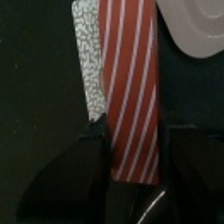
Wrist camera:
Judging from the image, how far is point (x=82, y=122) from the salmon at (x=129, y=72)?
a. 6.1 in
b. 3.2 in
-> b
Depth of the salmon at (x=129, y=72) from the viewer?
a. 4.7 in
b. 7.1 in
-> a
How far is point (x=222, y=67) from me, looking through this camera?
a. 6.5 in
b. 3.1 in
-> a
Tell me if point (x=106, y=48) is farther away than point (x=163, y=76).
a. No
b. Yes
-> a
